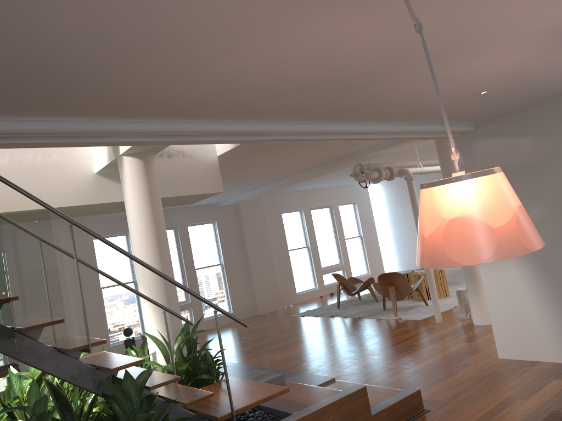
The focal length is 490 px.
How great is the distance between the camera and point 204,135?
3119 mm

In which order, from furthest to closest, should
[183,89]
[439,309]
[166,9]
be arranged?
[439,309] > [183,89] > [166,9]

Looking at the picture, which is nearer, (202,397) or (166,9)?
(166,9)

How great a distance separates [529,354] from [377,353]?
1.80 metres

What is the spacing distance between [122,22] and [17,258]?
143 inches

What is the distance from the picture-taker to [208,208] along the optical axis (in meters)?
11.1

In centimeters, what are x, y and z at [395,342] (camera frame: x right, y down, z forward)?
(149, 172, 630)

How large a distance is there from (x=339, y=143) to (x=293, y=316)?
4.78m

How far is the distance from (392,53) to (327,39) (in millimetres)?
477

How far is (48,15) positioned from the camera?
149 cm

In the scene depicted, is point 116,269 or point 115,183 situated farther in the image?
point 116,269

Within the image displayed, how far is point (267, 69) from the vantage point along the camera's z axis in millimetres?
2288

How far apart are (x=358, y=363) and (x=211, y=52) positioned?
4.56 meters

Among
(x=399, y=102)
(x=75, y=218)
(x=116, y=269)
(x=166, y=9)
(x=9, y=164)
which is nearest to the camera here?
(x=166, y=9)

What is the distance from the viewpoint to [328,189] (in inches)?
532

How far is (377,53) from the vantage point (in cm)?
235

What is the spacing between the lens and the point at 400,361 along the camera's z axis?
5.42m

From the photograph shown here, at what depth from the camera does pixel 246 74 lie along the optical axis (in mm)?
2302

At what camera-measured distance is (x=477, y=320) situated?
6421mm

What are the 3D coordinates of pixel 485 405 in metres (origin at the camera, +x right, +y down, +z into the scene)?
(1.59, 1.52, 3.79)

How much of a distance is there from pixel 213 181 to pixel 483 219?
15.3ft

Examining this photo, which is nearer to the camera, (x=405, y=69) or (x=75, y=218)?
(x=405, y=69)

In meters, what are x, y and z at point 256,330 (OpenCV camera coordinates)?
(-0.46, 2.29, 9.23)
